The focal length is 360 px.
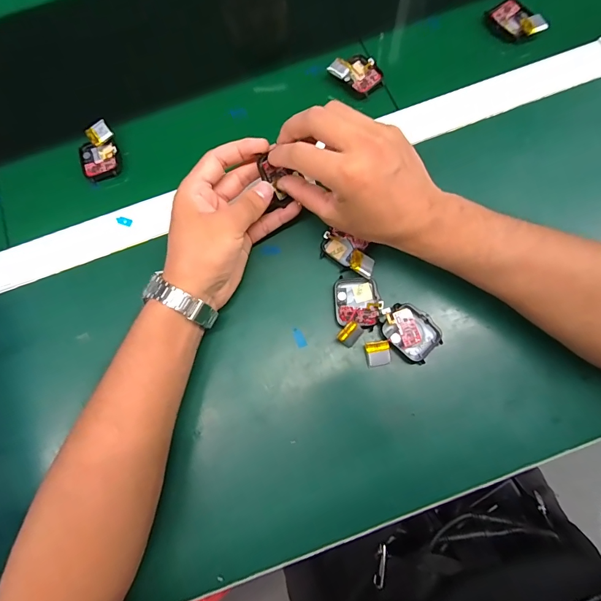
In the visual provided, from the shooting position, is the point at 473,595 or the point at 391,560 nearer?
the point at 473,595

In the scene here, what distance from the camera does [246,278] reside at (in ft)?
1.07

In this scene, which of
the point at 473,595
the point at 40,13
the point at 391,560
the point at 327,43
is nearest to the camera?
the point at 473,595

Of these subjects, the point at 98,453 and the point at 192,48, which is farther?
the point at 192,48

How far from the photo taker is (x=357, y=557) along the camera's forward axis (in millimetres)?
358

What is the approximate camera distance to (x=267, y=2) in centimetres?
87.7

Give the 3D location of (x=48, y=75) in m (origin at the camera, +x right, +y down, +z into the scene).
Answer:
(-0.654, -0.583, 0.943)

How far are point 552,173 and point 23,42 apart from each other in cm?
114.8

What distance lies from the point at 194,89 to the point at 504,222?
1.07 m

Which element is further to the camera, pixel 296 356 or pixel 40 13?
pixel 40 13

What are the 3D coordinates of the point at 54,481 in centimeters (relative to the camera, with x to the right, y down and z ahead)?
(-16.0, 11.8, 23.7)

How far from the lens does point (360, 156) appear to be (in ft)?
0.79

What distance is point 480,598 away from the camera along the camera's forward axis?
0.957ft

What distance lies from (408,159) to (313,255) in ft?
0.37

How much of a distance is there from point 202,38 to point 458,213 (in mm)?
987

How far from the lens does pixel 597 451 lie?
45.0 cm

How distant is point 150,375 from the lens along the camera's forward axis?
0.26 m

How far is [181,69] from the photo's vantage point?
3.343 feet

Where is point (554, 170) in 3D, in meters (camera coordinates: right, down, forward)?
(0.243, -0.125, 0.349)

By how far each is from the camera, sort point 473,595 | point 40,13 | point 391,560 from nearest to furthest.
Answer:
point 473,595 → point 391,560 → point 40,13

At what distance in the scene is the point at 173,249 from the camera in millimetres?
274

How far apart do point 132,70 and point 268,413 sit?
3.602 feet

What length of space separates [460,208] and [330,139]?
0.11m
